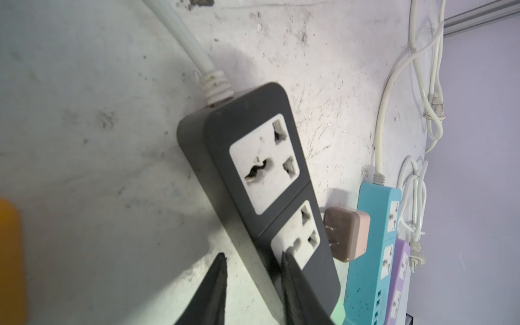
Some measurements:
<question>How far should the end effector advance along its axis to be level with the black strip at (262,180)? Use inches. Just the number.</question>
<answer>0.4</answer>
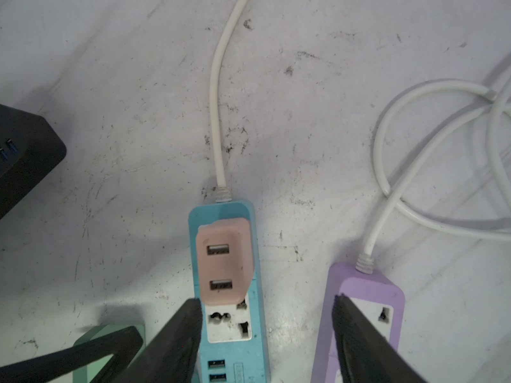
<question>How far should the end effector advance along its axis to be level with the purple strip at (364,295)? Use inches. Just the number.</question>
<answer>1.8</answer>
